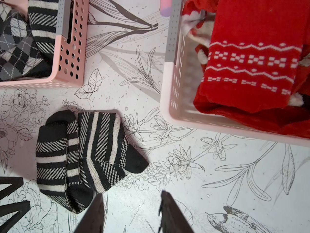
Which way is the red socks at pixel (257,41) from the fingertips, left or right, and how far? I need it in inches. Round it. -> 5 in to the right
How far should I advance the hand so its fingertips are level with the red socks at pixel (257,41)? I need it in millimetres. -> around 115 mm
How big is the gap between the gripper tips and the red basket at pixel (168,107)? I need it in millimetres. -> around 108 mm
